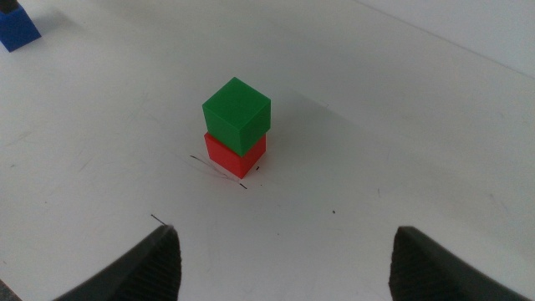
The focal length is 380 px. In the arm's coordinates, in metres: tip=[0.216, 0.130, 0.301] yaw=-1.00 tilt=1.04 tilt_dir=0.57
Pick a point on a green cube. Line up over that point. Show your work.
Green cube: at (236, 109)
Going straight down, the gripper lands: below the image
Offset right in the image ≈ -0.037 m
Offset up in the image ≈ 0.218 m
Image right, in the arm's axes = (cos(yaw), sin(yaw)) = (cos(-1.00), sin(-1.00)) = (0.540, -0.841)
Image up, in the arm's axes = (-sin(yaw), cos(yaw)) = (0.841, 0.540)
Move = offset right * image right + offset up * image up = -0.037 * (0.540, -0.841) + 0.218 * (0.841, 0.540) = (0.163, 0.149) m
Target = tip + move = (0.216, 0.130) + (0.163, 0.149) = (0.379, 0.279) m
Distance to move = sqrt(0.163^2 + 0.149^2) = 0.221 m
Lined up already (within 0.02 m)? 0.221 >= 0.02, so no
